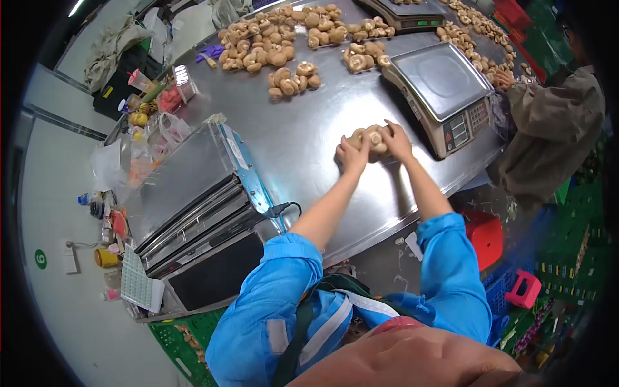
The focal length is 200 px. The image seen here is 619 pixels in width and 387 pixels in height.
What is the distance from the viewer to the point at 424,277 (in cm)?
28.9

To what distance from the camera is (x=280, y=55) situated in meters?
0.58

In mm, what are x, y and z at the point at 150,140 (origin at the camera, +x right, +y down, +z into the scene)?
(-766, -215, 658)

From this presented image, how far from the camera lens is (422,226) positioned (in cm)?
36.6

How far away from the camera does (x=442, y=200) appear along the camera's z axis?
0.37m

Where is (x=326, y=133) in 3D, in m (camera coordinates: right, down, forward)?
(0.032, -0.164, 0.587)

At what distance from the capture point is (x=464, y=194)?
1.36 meters

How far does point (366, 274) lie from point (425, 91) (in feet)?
4.19

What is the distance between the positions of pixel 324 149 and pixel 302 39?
1.643ft

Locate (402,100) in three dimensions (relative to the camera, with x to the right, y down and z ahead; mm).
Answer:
(291, -294, 583)

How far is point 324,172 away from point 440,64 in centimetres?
54.9

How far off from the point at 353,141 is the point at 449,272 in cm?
37.6

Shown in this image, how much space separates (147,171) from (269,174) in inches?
20.74

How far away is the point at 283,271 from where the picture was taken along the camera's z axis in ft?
0.90

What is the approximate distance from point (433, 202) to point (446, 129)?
0.885 ft

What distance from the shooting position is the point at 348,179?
430mm

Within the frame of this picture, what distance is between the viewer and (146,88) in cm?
64.9

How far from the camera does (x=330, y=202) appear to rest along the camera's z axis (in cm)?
38.3
